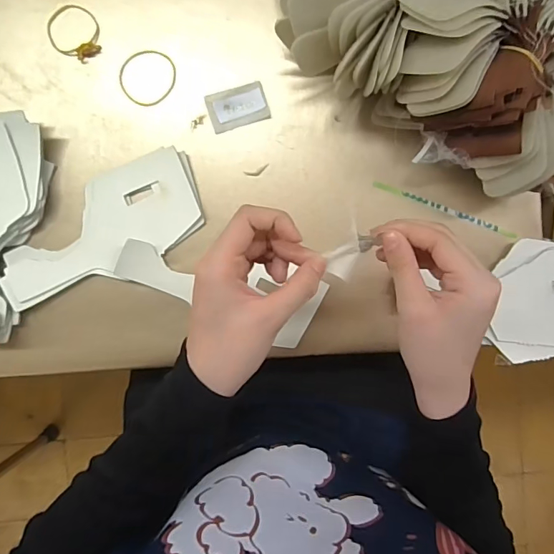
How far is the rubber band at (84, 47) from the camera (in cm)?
39.3
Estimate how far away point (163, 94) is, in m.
0.39
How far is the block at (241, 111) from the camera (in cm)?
40.0
